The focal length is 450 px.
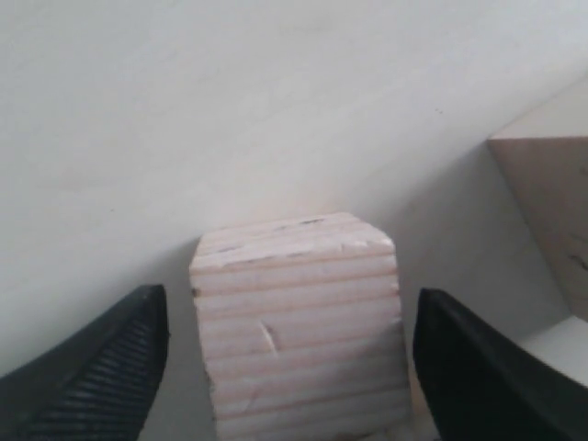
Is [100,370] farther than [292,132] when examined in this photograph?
No

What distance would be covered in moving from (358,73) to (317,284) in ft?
0.261

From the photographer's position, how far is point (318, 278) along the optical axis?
0.109 m

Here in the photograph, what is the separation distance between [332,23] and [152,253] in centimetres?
9.7

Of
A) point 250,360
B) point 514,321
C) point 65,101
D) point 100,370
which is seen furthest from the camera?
point 514,321

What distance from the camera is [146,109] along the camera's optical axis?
147 millimetres

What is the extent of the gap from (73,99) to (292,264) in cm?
9.1

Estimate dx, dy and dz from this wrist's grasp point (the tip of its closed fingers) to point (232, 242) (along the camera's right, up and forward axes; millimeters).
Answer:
(-19, 20, 10)

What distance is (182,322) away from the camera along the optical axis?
0.512ft

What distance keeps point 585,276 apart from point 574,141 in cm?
5.6

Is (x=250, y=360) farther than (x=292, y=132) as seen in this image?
No

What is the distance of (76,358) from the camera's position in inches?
3.15

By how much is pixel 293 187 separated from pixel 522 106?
0.087m

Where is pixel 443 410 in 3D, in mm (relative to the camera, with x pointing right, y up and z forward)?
(34, -47, 102)

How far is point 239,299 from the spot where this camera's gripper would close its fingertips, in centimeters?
2.1

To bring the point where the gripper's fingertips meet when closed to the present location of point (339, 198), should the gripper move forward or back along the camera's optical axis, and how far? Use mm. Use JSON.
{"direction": "forward", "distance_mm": 39}

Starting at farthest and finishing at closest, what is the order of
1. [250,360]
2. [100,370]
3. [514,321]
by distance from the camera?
[514,321] → [250,360] → [100,370]

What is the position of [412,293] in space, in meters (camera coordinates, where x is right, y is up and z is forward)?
(0.044, -0.034, 0.165)

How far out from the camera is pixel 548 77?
16.3cm

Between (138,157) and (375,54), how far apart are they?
8.6 centimetres

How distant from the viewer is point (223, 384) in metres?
0.109

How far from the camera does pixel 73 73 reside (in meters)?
0.144

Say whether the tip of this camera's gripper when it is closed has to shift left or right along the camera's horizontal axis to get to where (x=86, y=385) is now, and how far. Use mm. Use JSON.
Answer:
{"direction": "left", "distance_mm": 36}

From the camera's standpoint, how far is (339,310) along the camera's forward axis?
0.111m

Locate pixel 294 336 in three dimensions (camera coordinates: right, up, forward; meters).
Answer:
(0.001, -0.033, 0.110)

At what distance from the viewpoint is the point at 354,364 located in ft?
0.369

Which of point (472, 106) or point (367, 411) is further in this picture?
point (472, 106)
